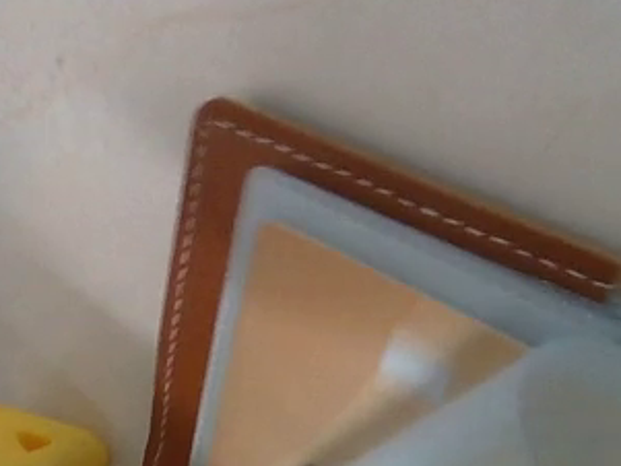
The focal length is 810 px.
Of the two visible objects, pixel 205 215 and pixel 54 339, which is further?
pixel 54 339

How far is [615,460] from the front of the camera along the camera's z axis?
0.327ft

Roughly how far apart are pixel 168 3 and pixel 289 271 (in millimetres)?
43

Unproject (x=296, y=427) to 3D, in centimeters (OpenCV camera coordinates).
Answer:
(-0.2, 3.0, 12.4)

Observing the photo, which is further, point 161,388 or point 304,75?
point 161,388

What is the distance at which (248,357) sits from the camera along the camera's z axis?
0.125 meters

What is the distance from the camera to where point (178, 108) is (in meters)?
0.125

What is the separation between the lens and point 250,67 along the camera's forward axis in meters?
0.116

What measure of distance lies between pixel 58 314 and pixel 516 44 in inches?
4.00

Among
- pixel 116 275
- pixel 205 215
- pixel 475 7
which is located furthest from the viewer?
pixel 116 275

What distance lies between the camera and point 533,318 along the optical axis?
9.9 centimetres

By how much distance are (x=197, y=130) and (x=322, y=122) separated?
0.020 meters

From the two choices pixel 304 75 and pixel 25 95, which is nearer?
pixel 304 75

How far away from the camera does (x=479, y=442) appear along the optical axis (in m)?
0.105

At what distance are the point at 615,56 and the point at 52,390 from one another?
12.5 cm

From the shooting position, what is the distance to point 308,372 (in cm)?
12.0

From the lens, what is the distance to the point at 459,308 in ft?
0.341

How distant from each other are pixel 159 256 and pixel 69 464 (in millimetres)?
47

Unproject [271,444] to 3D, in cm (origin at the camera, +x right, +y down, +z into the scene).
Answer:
(-0.6, 3.4, 12.8)

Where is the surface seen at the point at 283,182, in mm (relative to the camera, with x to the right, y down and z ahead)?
(-4, -7, 113)

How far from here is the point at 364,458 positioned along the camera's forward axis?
0.117m

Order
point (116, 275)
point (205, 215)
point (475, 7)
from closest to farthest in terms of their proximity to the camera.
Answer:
1. point (475, 7)
2. point (205, 215)
3. point (116, 275)
